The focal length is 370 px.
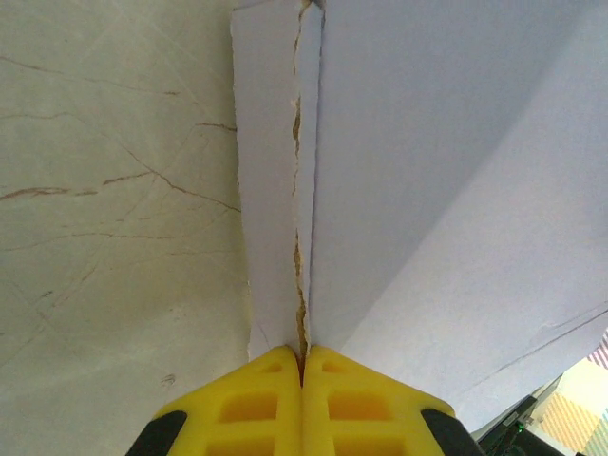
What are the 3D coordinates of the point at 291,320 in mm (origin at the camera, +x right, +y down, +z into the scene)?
(-2, 22, 92)

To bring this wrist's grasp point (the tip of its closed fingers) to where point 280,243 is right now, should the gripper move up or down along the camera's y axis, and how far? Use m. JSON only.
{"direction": "up", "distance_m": 0.032}

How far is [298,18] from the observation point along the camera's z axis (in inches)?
2.56

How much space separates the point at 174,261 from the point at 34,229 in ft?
0.101

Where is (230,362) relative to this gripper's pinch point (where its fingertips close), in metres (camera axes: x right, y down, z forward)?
(-0.023, 0.007, 0.026)

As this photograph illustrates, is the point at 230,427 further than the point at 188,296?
No

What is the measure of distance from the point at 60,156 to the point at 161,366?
0.061 m

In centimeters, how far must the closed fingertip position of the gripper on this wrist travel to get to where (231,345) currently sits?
3.2

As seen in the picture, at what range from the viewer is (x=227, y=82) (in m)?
0.086

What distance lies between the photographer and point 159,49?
74 mm

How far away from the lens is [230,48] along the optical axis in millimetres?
84

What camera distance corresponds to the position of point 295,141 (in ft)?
0.242

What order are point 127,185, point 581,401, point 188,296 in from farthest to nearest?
point 581,401 → point 188,296 → point 127,185

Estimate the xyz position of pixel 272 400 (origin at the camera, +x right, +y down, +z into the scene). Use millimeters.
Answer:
(-5, 32, 70)

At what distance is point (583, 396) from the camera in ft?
2.228

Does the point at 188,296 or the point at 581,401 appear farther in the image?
the point at 581,401

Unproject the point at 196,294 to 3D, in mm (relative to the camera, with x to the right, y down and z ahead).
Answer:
(-28, 18, 101)

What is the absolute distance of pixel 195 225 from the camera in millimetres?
94

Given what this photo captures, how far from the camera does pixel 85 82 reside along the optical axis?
0.225ft

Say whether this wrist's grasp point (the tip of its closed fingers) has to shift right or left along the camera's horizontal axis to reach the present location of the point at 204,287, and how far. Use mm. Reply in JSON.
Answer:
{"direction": "left", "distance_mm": 26}

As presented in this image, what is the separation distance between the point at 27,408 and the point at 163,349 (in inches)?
1.22

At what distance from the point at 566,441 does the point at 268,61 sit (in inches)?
36.20

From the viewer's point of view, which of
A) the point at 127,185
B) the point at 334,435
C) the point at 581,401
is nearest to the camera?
the point at 334,435

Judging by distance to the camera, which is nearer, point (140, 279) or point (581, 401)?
point (140, 279)

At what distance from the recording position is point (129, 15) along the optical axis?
69mm
